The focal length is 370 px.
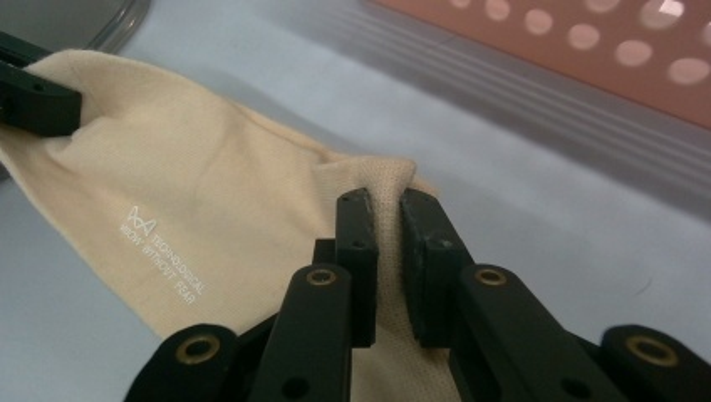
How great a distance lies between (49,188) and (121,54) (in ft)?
0.333

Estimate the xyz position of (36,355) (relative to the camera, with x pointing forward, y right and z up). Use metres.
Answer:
(0.148, -0.130, -0.064)

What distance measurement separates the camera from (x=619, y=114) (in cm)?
12.8

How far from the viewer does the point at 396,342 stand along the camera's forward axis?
0.289 feet

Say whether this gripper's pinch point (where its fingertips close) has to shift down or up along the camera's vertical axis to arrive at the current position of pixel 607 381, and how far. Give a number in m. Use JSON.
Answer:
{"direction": "down", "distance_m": 0.017}

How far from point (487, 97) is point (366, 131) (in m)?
0.049

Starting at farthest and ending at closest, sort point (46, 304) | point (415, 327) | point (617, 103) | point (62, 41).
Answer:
point (62, 41), point (46, 304), point (617, 103), point (415, 327)

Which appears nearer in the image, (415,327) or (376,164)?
(415,327)

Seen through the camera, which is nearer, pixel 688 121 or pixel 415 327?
pixel 415 327

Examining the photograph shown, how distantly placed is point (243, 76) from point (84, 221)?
0.092 m

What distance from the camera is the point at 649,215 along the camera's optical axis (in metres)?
0.116

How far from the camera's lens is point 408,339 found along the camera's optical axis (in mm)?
87

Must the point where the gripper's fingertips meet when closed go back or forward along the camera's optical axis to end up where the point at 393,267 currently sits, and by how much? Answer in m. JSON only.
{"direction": "back", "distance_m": 0.020}

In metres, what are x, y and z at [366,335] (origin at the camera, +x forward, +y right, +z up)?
(0.077, 0.003, -0.028)

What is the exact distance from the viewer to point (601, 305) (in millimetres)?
110

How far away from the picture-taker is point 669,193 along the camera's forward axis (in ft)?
0.382

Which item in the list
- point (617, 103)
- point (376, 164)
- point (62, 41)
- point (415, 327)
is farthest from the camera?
point (62, 41)

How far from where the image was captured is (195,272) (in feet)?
0.385

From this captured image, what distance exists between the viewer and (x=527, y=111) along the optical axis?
13.7cm

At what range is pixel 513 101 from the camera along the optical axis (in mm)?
139

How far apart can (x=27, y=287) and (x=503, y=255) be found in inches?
7.88

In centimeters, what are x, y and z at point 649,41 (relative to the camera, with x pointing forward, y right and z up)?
(10.4, 8.5, 4.6)

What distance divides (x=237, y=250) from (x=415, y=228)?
2.44 inches

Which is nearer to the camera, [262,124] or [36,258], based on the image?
[262,124]

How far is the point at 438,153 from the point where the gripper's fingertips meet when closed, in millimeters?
43

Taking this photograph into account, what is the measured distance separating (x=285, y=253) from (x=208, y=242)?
0.030m

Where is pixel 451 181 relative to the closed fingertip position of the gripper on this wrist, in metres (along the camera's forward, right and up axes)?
(0.022, 0.027, 0.013)
